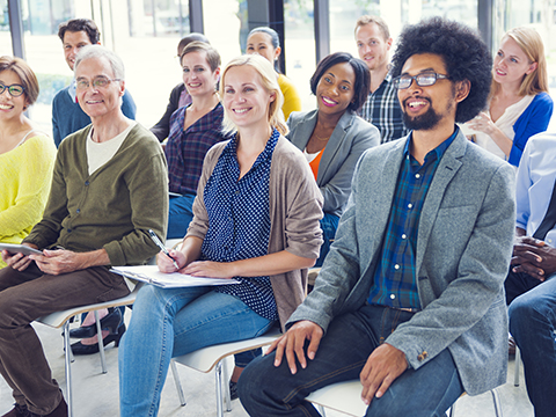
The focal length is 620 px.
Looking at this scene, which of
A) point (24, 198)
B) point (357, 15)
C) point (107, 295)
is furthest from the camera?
point (357, 15)

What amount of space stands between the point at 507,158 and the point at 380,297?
151 centimetres

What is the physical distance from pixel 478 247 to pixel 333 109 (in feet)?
4.56

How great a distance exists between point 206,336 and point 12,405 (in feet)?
4.14

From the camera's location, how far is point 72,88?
11.2ft

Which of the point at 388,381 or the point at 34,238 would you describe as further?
the point at 34,238

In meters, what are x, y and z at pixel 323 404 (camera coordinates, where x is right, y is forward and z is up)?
(0.11, 1.52, -0.49)

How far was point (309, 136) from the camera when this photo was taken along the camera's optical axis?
2.87m

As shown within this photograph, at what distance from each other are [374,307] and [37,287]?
118 centimetres

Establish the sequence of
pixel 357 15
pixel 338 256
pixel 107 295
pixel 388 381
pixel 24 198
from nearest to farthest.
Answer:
pixel 388 381 < pixel 338 256 < pixel 107 295 < pixel 24 198 < pixel 357 15

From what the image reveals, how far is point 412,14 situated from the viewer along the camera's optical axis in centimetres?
445

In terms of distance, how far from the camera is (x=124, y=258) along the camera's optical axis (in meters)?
2.23

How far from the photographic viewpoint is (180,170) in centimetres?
315

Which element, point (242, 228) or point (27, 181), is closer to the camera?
point (242, 228)

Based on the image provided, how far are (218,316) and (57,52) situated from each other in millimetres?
4748

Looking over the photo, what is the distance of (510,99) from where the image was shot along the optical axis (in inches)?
118

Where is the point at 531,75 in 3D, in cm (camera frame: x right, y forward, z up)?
(122, 293, 64)

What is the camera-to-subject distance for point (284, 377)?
158 centimetres

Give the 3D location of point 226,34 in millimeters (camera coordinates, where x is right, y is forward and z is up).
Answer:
(-437, 5247, 1483)

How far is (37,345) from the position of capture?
7.16 feet

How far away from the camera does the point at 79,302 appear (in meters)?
2.18

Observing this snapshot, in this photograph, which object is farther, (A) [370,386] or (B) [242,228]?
(B) [242,228]

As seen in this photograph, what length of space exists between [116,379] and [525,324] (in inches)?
70.5
